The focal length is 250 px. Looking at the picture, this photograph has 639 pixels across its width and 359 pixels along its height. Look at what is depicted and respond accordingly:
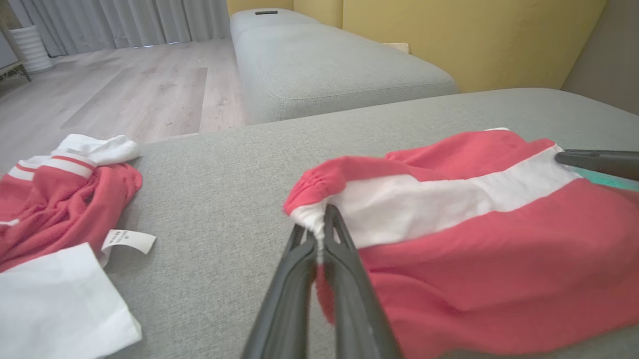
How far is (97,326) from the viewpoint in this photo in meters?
0.132

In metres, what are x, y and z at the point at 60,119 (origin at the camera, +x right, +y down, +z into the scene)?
(-1.476, -0.347, 1.341)

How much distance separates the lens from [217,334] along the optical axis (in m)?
0.145

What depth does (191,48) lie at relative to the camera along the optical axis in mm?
2747

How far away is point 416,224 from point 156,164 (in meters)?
0.309

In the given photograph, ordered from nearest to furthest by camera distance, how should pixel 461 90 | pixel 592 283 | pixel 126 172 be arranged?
pixel 592 283 → pixel 126 172 → pixel 461 90

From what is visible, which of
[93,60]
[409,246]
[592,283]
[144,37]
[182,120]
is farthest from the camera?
[144,37]

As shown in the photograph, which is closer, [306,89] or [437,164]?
[437,164]

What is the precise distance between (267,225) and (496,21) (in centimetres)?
78.6

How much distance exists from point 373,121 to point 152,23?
12.197 feet

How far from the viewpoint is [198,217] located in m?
0.218

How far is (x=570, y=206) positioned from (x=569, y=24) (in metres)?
0.744

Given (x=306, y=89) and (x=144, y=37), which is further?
(x=144, y=37)

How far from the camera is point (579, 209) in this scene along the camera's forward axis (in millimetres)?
165

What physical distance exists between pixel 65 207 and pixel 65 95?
2236 millimetres

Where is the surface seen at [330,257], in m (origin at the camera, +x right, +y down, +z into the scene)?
(0.003, 0.024, 0.074)

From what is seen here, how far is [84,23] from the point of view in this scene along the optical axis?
2.692 meters

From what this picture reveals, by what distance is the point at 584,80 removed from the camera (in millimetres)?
693

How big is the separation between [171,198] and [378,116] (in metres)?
0.304

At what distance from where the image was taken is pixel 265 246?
0.632 ft

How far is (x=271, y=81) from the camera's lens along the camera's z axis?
0.657 meters

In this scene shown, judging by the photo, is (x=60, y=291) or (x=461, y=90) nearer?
(x=60, y=291)

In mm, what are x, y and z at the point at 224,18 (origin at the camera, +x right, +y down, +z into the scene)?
(-1186, -2011, 3093)
